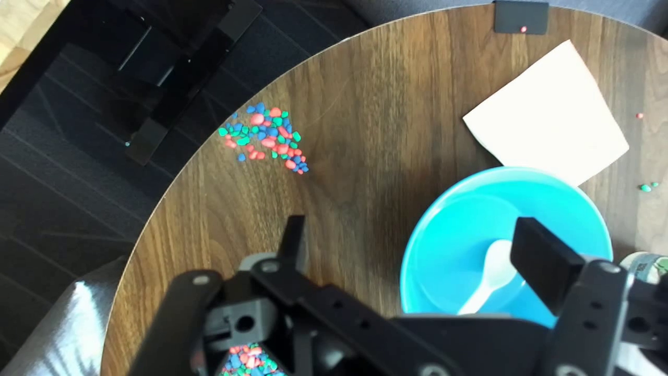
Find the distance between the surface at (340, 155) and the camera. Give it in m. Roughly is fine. roughly 0.34 m
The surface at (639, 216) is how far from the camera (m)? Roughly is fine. roughly 0.38 m
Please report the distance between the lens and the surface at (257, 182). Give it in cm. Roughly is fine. roughly 33 cm
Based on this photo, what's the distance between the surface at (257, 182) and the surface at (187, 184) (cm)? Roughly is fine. roughly 6 cm
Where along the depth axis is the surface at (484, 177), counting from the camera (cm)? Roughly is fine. roughly 29 cm
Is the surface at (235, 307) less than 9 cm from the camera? no
